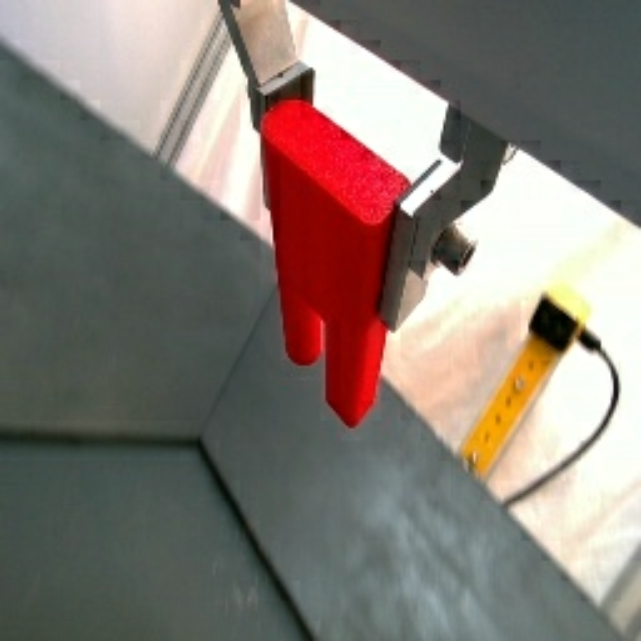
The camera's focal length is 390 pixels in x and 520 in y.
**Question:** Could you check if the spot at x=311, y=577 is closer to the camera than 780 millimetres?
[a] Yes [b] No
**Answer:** a

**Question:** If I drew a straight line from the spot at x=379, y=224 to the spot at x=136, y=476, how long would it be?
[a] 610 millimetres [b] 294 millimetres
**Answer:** b

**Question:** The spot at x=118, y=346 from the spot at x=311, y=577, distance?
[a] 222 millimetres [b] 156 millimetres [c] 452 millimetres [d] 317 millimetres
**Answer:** a

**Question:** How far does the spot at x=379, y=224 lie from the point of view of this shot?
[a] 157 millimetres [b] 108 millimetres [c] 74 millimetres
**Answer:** b

